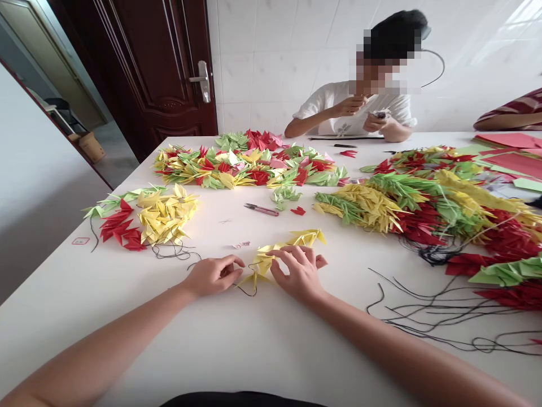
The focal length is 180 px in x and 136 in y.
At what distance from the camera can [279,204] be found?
1.774 feet

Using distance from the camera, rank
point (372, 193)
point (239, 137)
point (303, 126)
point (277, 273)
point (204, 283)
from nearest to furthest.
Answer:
point (204, 283), point (277, 273), point (372, 193), point (239, 137), point (303, 126)

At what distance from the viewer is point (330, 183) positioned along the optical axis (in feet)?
2.168

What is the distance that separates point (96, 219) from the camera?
41.2 centimetres

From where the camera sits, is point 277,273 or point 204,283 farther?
point 277,273

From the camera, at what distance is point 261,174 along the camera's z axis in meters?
0.628

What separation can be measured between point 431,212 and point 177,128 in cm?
196.8

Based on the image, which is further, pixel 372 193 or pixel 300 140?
pixel 300 140

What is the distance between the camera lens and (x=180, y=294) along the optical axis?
0.904 ft

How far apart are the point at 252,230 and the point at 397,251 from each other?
1.071 ft

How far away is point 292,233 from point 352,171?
0.478m

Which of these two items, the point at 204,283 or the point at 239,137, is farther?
the point at 239,137

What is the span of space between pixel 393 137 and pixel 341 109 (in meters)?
0.366

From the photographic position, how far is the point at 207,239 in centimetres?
41.5

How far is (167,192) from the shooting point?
53.6cm

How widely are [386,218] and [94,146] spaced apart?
3.452m

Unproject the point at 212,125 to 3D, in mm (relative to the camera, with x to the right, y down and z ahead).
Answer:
(-572, -1019, 1677)

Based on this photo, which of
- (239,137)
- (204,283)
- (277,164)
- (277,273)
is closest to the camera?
(204,283)

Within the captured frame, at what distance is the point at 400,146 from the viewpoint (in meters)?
1.009

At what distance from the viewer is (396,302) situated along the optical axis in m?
0.385

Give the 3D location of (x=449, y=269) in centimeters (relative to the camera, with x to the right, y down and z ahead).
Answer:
(35.5, 18.2, 46.7)

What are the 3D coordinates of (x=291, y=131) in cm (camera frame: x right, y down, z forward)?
(9.7, -51.0, 101.2)

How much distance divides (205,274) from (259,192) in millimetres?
368
